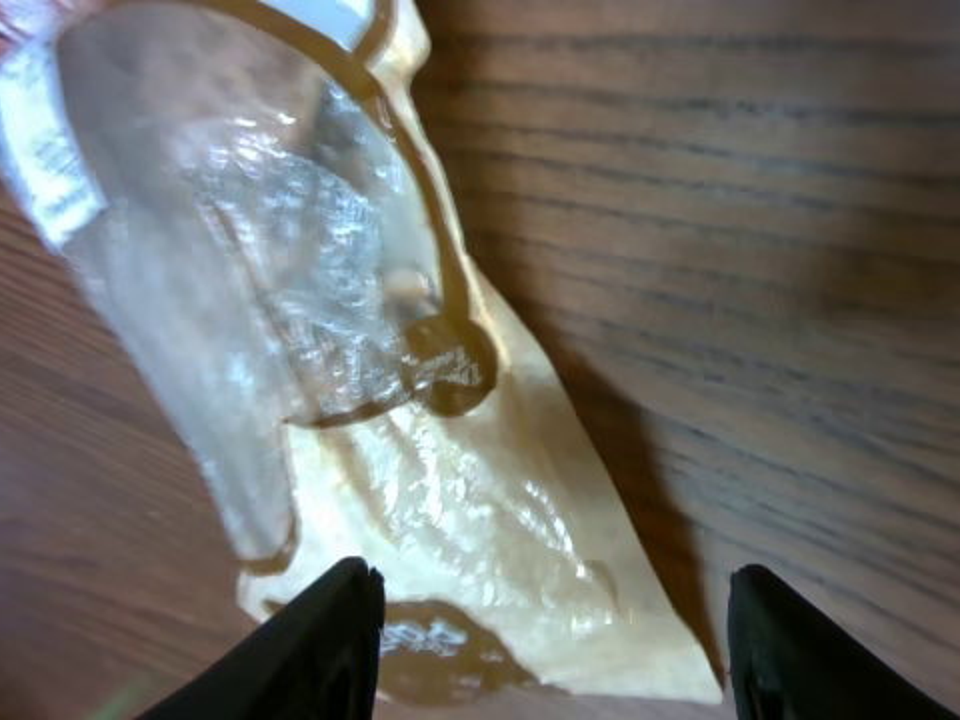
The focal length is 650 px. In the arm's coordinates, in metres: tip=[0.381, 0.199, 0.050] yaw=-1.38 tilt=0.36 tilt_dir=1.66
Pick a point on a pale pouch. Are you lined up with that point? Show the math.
Pale pouch: pixel (227, 183)
Going straight down, the gripper lands at: (662, 422)
Offset right in the image: about -0.081 m
Offset up in the image: about 0.052 m
Image right, in the arm's axes = (cos(yaw), sin(yaw)) = (cos(-1.38), sin(-1.38)) = (0.190, -0.982)
Image up, in the arm's axes = (-sin(yaw), cos(yaw)) = (0.982, 0.190)
Move = offset right * image right + offset up * image up = -0.081 * (0.190, -0.982) + 0.052 * (0.982, 0.190) = (0.036, 0.089) m
New position = tip + move = (0.381, 0.199) + (0.036, 0.089) = (0.417, 0.288) m
Distance to move = sqrt(0.036^2 + 0.089^2) = 0.096 m
Lined up (within 0.02 m)? 0.096 >= 0.02, so no
